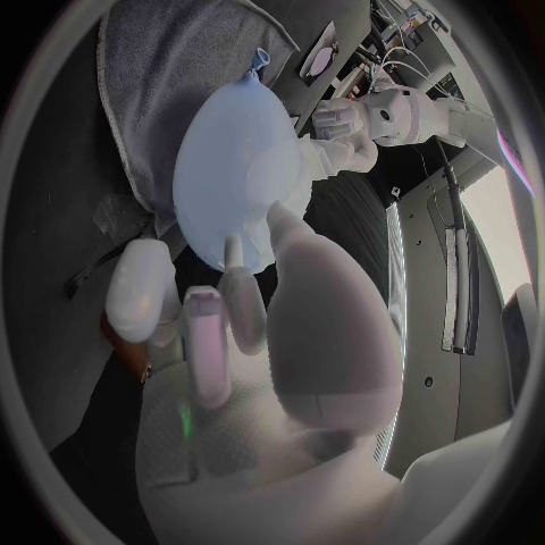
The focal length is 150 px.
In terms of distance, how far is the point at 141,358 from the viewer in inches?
7.20

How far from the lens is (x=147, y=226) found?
0.176 metres

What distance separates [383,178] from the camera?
1.998m

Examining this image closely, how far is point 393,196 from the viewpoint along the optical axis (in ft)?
6.805

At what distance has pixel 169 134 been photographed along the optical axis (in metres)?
0.126

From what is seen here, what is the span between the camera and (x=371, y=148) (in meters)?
0.199

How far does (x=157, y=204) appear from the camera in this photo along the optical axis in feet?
0.480

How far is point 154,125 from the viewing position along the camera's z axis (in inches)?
4.01

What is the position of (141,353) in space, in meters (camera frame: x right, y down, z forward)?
(-0.209, 0.108, 0.185)

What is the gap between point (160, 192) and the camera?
0.475ft
